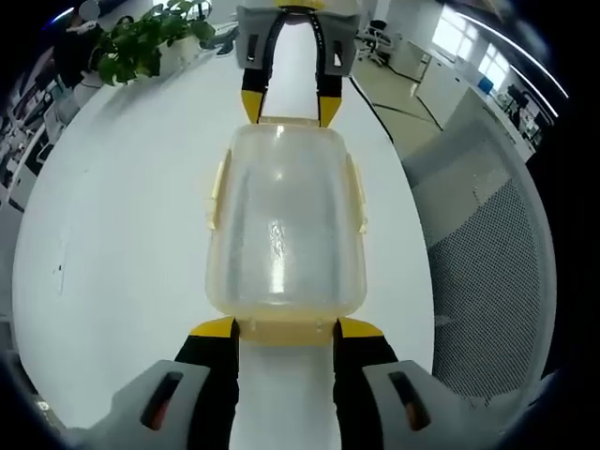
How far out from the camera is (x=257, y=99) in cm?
15.7

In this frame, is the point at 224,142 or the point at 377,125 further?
the point at 377,125

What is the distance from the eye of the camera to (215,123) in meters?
0.279

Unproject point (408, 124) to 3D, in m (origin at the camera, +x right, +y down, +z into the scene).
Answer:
(1.179, -1.054, 1.613)

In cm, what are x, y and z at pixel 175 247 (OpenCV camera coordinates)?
(-13.5, 2.5, 19.6)

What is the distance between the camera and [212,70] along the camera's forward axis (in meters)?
0.374

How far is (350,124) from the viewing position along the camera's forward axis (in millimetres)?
301

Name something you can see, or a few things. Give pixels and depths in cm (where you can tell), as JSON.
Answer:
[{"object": "round white table", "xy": [131, 234], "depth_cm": 19.6}, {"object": "pale yellow latch", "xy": [356, 192]}, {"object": "clear plastic food container", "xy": [284, 220]}, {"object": "near-end latch", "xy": [286, 329], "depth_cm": 10.7}, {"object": "green plant", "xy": [145, 39]}, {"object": "grey mesh chair", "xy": [487, 253]}]

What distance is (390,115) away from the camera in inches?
63.89

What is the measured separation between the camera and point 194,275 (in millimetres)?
186

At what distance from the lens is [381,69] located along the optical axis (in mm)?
2217

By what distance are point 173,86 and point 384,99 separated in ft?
7.282

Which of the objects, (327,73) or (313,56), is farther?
(313,56)

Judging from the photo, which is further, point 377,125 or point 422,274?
point 377,125

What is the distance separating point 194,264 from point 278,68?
47.4 centimetres

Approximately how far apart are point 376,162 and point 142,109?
0.522 meters

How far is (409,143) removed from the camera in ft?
4.850

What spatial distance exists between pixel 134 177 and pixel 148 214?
0.288 feet
